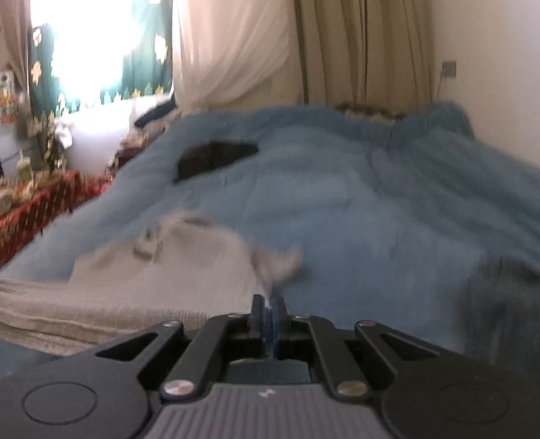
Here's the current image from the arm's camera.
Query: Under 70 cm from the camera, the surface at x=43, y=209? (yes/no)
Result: no
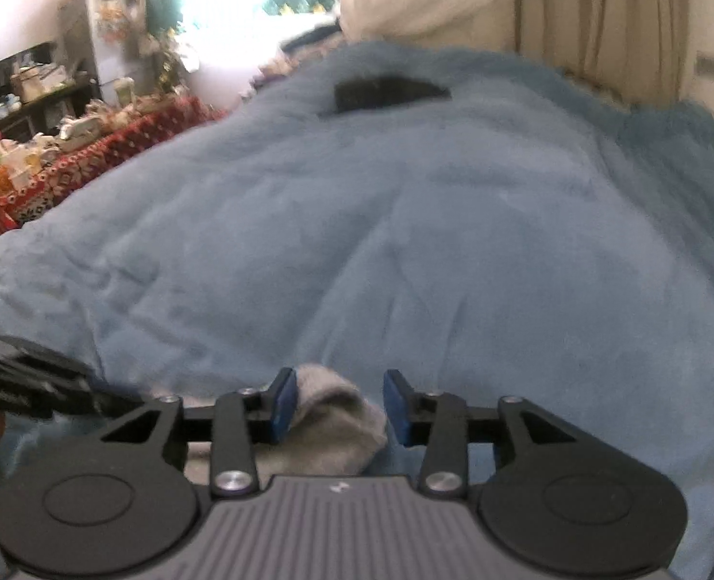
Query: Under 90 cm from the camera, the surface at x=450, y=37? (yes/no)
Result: no
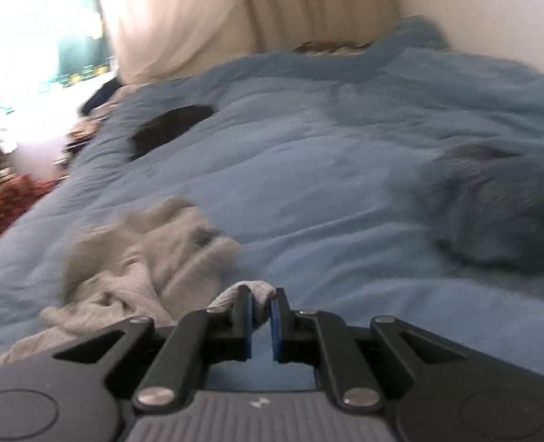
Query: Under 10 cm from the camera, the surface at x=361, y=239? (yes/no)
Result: no
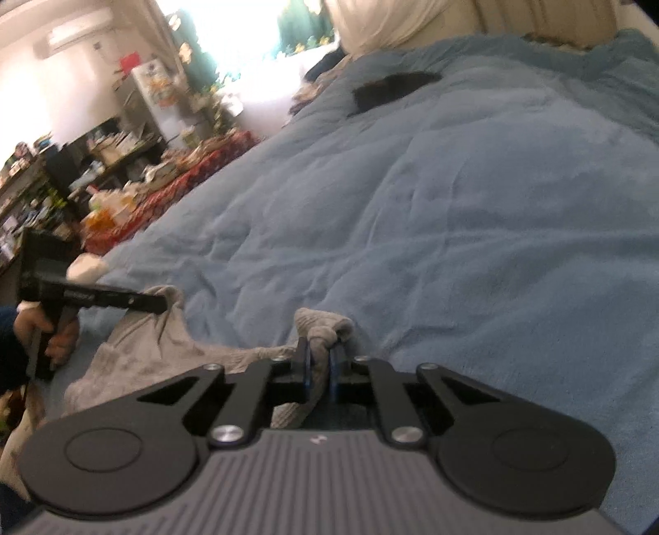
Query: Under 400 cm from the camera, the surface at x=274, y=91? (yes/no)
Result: yes
